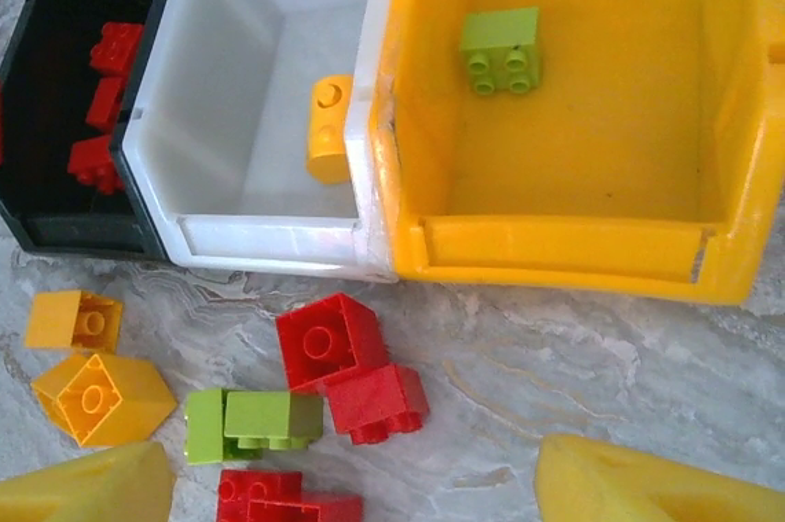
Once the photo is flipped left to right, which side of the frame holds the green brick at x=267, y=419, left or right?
right
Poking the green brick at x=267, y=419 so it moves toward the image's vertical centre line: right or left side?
left
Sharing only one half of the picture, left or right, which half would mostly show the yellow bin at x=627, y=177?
right
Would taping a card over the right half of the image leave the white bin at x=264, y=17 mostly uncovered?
yes
